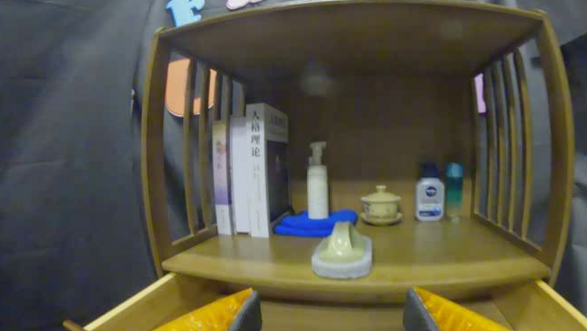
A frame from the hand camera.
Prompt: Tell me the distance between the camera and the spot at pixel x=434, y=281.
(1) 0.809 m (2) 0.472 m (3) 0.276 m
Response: 3

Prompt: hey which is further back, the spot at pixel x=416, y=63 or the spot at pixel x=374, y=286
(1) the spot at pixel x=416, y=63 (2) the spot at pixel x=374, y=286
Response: 1

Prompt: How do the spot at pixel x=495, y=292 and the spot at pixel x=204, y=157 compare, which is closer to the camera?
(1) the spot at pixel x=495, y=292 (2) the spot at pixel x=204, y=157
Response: 1

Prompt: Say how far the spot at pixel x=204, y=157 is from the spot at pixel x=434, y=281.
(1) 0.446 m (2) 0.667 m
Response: 1

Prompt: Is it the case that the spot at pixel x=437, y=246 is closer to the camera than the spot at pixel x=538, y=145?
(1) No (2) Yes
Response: 2

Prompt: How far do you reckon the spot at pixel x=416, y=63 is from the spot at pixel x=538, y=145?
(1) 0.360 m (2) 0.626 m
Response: 2

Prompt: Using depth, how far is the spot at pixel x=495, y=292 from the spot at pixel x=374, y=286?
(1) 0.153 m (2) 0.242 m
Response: 2

